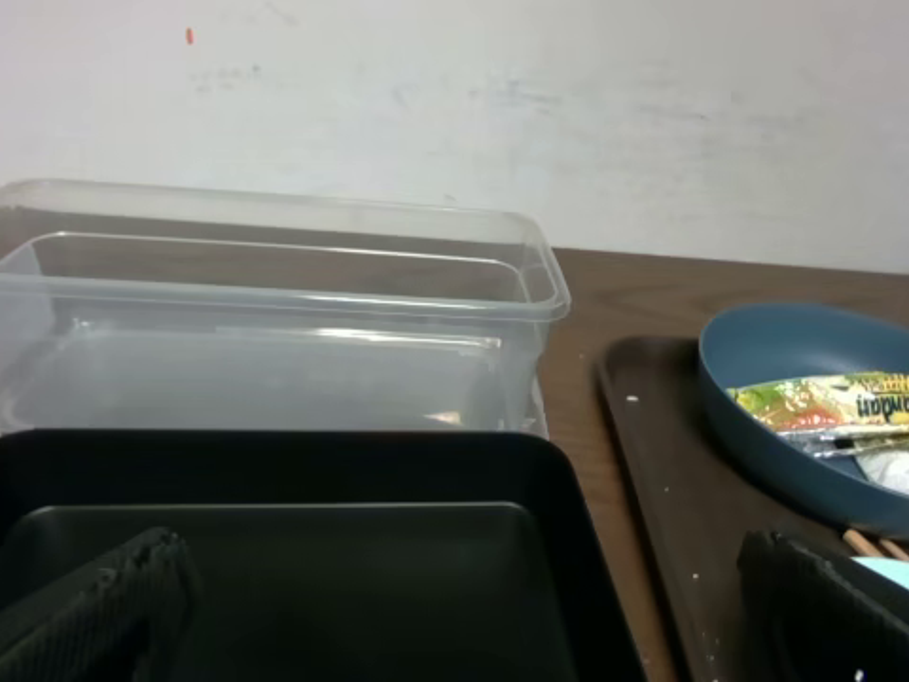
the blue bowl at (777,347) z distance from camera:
448mm.
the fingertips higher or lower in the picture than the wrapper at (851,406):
Lower.
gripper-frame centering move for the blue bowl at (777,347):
Right: 230mm and down: 129mm.
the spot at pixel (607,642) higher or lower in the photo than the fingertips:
Lower.
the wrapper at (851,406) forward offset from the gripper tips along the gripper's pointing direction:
239mm.
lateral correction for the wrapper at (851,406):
Right.
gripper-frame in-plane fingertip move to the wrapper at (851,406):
Right: 231mm and down: 122mm.
